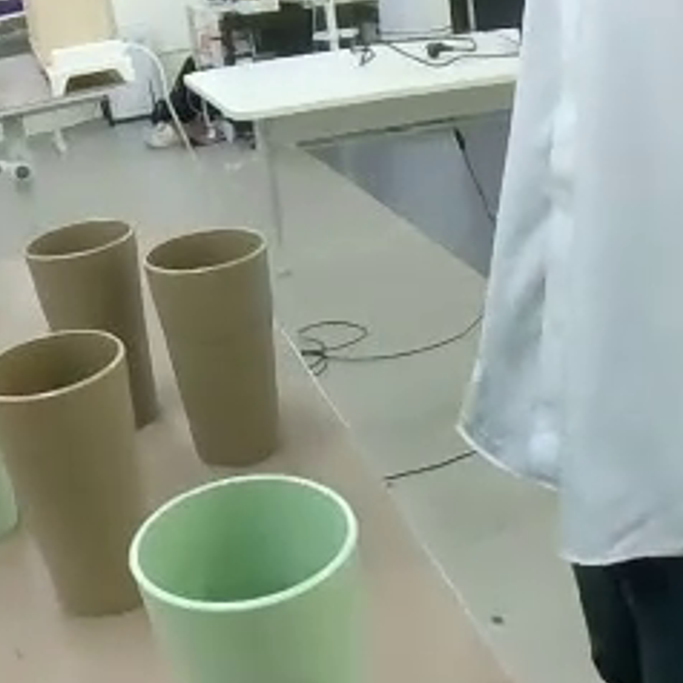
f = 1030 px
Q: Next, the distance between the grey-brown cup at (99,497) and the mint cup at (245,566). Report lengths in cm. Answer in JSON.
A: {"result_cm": 16.1}
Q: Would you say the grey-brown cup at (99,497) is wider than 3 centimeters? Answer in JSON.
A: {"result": true}
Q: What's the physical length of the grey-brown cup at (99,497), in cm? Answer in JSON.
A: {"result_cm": 17.0}
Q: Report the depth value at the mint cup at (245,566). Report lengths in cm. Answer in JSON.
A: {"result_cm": 44.3}
